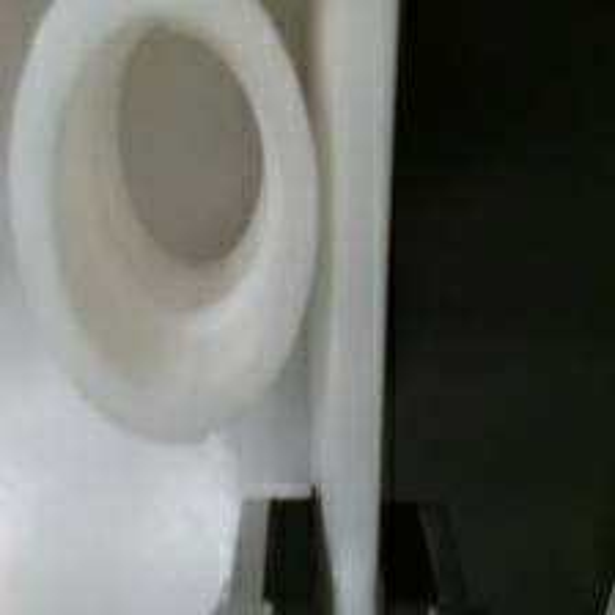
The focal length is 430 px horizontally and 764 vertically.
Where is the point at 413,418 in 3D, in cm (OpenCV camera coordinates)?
(2.4, 1.5, 10.1)

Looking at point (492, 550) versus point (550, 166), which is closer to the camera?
point (550, 166)

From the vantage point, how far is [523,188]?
92 millimetres

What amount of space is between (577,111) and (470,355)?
36 mm

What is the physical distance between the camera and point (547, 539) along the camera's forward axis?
0.118 meters

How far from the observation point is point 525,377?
0.104m

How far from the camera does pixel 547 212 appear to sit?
0.094m

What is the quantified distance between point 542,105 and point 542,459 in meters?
0.052

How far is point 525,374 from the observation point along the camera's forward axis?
10.3 centimetres

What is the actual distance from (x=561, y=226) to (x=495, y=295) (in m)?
0.016

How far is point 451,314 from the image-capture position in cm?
9.6

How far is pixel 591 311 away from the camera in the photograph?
10.3 centimetres

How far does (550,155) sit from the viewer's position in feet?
0.300

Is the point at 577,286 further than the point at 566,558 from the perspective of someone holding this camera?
No

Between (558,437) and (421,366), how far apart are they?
41mm

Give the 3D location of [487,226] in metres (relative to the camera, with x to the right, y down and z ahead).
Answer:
(0.037, -0.009, 0.093)

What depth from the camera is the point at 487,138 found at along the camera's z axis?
0.289ft

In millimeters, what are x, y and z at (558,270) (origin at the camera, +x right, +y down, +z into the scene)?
(56, -4, 98)

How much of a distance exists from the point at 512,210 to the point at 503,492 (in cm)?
4.3

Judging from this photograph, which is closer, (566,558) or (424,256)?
(424,256)

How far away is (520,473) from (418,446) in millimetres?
29
